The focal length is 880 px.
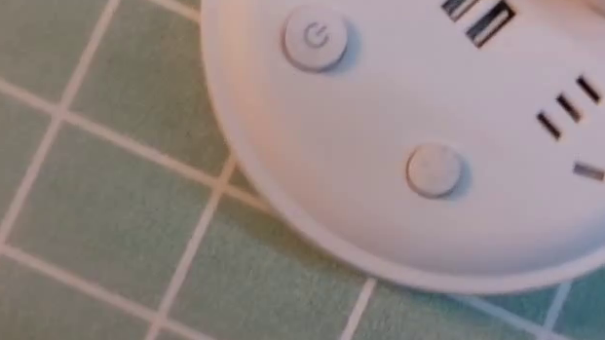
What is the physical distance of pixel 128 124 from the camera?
0.235 meters

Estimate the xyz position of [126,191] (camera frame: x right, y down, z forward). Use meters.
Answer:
(-0.047, 0.006, 0.233)

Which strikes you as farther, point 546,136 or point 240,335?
point 240,335

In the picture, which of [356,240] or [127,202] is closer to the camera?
[356,240]

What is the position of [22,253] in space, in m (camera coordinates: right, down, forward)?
(-0.073, 0.022, 0.231)

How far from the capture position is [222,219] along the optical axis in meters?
0.233

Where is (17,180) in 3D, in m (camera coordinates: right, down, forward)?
(-0.075, 0.003, 0.233)

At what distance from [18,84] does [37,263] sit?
1.88 inches

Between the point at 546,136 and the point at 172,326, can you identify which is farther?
the point at 172,326

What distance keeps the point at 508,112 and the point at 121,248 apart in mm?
104

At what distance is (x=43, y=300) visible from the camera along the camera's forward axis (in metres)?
0.230

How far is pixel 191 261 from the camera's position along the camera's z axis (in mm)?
232

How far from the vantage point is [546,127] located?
0.208 metres

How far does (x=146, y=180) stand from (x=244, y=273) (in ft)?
0.117

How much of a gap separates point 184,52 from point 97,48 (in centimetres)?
2.3

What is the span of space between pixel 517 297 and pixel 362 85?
0.074m

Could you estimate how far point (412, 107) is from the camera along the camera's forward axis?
0.207m

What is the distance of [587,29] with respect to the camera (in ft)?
0.689

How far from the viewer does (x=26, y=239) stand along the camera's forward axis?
23.1cm

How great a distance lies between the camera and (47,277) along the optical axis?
0.230 meters

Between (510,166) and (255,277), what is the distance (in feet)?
0.237
